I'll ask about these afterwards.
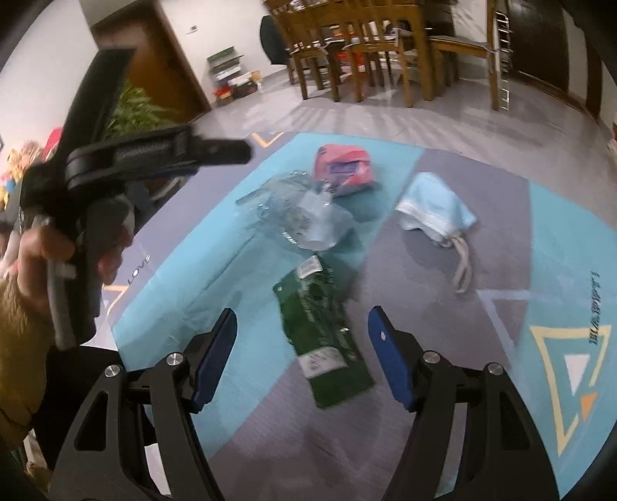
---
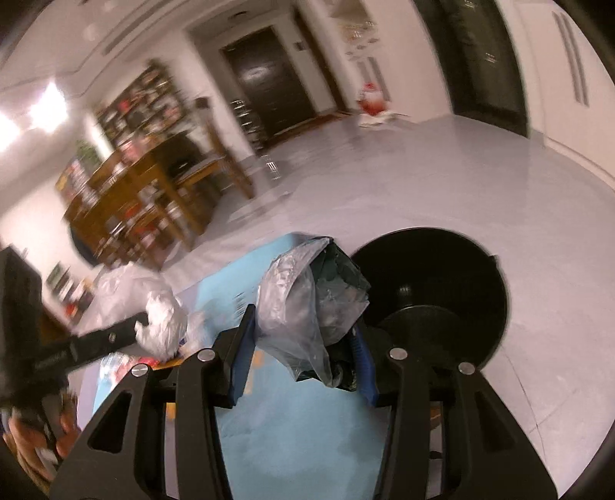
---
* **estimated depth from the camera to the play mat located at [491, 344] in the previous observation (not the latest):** 5.7 in
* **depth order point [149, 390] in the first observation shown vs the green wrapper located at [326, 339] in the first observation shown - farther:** the green wrapper located at [326, 339] in the first observation shown
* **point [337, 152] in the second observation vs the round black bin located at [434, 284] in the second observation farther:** point [337, 152] in the second observation
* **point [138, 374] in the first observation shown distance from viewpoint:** 2.7 in
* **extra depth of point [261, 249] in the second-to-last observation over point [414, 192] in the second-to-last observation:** 2.8 in
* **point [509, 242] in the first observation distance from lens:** 7.4 in
